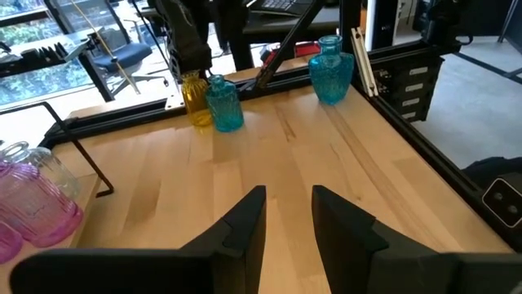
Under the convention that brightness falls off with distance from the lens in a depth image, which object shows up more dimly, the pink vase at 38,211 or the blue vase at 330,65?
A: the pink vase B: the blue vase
B

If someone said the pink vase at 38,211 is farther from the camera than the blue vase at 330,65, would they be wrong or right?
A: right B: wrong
B

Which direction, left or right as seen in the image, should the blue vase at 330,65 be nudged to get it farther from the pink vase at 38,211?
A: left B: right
B

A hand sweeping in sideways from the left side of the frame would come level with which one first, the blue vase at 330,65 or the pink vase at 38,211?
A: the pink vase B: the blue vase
A

